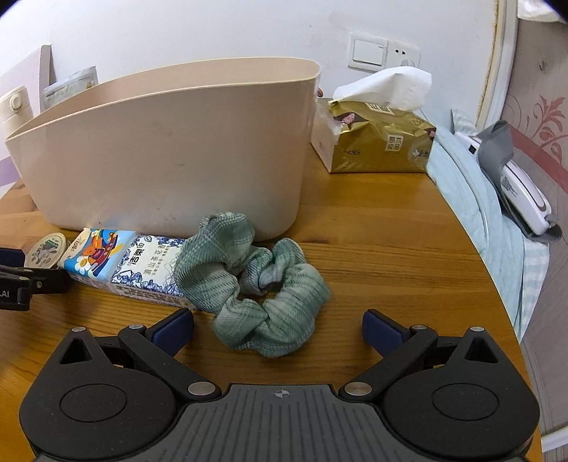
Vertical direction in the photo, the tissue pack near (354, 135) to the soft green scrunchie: down.
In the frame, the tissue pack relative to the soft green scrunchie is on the right.
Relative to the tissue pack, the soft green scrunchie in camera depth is closer.
